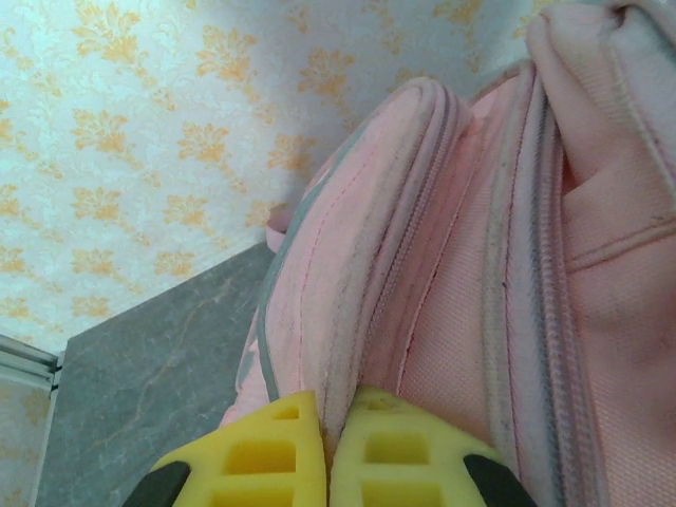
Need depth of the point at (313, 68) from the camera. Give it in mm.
about 396 millimetres
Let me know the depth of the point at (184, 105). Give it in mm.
about 395 millimetres
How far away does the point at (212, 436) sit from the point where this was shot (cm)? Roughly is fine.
about 7 centimetres
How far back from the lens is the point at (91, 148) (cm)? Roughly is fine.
about 41 centimetres
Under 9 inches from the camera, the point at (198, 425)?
no
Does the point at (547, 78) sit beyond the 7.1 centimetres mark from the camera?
yes
